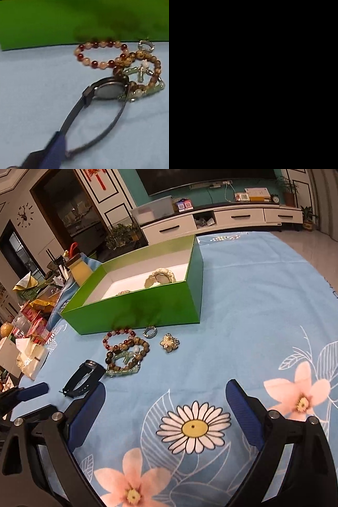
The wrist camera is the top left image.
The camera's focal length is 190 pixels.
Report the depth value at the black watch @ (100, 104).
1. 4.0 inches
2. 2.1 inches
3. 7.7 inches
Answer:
3
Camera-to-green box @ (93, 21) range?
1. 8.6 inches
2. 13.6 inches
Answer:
1
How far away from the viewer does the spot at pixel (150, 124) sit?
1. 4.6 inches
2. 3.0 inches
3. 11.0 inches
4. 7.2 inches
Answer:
4
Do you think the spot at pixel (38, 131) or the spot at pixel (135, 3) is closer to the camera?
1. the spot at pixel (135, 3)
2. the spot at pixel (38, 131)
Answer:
2
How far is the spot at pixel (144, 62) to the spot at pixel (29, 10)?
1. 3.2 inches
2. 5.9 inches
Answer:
2
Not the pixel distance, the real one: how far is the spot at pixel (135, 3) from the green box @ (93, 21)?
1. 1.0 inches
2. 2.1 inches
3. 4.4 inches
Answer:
2
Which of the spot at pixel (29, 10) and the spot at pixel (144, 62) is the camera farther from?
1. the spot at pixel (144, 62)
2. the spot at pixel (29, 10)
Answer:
1
